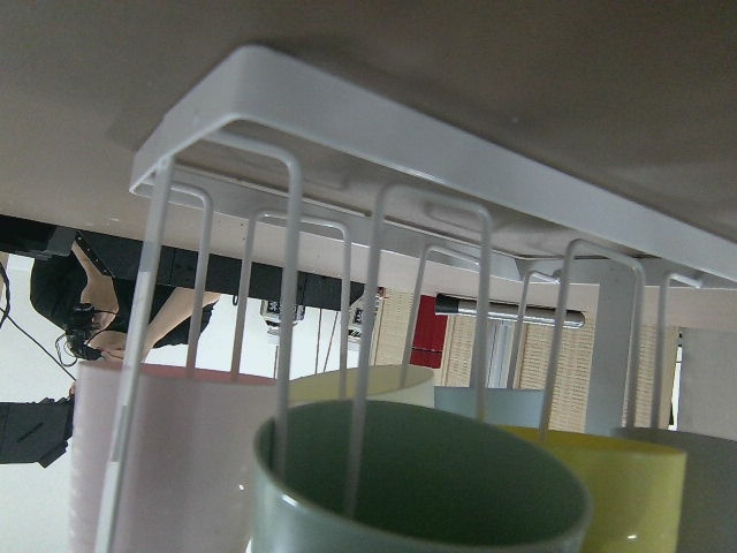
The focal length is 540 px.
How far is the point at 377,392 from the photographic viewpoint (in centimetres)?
21.4

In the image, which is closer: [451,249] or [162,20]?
[162,20]

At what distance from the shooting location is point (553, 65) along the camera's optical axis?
0.309 feet

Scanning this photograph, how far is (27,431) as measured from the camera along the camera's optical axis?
1.08 metres

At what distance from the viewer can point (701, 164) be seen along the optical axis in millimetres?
130

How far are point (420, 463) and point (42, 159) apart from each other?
0.711 feet

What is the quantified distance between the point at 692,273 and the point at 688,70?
0.17 metres

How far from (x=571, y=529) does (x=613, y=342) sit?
18.8 cm

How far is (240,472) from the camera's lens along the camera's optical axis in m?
0.18

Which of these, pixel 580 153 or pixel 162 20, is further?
pixel 580 153

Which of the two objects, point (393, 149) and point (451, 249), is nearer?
point (393, 149)

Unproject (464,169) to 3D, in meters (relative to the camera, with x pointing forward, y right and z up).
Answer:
(0.128, 0.023, 0.026)

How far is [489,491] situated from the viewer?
0.13 m

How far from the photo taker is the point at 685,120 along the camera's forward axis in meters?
0.11

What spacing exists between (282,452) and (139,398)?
0.07 metres

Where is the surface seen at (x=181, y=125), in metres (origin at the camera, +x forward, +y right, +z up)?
(0.133, -0.047, 0.038)

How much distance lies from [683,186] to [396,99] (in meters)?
0.09

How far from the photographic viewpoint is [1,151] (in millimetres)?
237

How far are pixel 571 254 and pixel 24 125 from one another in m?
0.20

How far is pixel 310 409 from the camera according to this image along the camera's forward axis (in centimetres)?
13.3

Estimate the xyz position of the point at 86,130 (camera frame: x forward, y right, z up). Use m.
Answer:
(0.182, -0.096, 0.051)

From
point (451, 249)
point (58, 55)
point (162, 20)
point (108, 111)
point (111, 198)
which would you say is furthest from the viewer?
point (111, 198)

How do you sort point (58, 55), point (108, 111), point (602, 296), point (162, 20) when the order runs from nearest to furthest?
1. point (162, 20)
2. point (58, 55)
3. point (108, 111)
4. point (602, 296)
